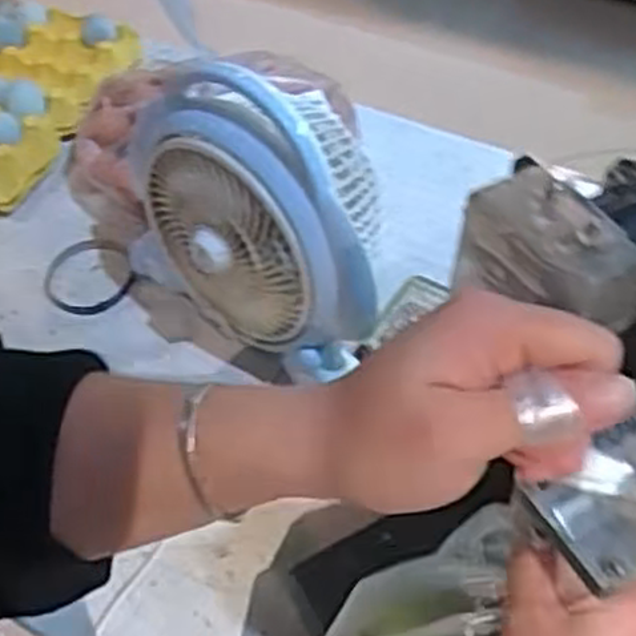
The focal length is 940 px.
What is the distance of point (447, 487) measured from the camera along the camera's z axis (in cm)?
31.0

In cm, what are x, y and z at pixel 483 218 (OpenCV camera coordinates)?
(6.7, -4.1, 38.6)

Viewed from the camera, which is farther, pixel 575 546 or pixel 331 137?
pixel 331 137

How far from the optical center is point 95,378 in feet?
1.33

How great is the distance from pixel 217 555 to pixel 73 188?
1.375ft

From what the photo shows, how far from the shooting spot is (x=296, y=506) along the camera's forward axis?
72.7 cm

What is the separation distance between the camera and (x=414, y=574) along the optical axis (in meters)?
0.48

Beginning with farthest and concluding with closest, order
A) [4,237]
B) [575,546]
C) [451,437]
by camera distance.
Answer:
[4,237] > [575,546] > [451,437]

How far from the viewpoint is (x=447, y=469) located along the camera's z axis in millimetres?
306

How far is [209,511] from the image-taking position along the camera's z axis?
0.38m

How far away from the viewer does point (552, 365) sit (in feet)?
1.00

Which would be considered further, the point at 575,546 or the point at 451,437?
the point at 575,546

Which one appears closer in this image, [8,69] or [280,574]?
[280,574]

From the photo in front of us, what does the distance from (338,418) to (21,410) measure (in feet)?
0.49

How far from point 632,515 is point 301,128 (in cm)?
41.0

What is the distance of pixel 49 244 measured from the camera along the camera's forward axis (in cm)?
89.8

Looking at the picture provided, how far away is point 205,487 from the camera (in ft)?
1.19

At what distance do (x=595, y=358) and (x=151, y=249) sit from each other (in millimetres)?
598

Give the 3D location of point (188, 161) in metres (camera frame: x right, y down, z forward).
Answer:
(-0.099, -0.119, 0.705)

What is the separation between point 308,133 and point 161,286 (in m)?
0.25

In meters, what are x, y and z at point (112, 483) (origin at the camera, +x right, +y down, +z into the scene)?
(-0.082, 0.065, 0.379)

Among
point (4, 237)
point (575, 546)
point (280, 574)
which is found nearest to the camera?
point (575, 546)

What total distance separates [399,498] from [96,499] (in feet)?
0.44
